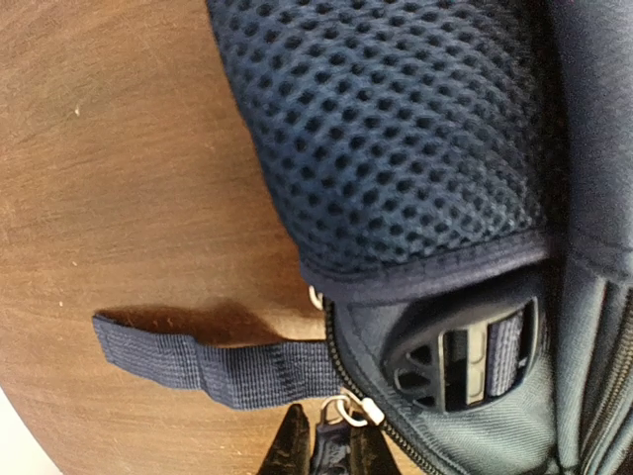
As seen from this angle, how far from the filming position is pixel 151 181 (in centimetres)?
10.5

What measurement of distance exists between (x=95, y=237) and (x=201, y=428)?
104 mm

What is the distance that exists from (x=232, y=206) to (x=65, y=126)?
0.257 ft

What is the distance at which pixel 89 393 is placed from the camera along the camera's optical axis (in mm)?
137

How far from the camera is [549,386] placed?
6.9cm

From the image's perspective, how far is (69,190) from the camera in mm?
105

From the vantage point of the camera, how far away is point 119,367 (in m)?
0.13

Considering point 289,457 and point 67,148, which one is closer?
point 289,457

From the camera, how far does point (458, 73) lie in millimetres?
47

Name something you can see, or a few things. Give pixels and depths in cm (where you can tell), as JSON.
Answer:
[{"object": "metal slider ring", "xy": [347, 407]}, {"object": "plastic buckle", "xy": [464, 357], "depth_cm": 6.6}, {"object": "webbing strap", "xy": [219, 361], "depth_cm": 11.0}]

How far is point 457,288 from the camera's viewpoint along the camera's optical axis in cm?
6.4

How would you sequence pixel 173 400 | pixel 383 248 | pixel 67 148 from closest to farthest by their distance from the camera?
pixel 383 248, pixel 67 148, pixel 173 400

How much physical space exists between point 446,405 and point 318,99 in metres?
0.07

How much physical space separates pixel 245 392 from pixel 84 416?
12.7 centimetres

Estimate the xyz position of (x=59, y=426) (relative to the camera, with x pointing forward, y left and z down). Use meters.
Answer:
(0.149, 0.174, 0.117)

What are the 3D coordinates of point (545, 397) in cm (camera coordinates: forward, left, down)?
(7.1, -6.0, 4.1)

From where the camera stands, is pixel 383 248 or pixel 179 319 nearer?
pixel 383 248

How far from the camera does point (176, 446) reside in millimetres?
148
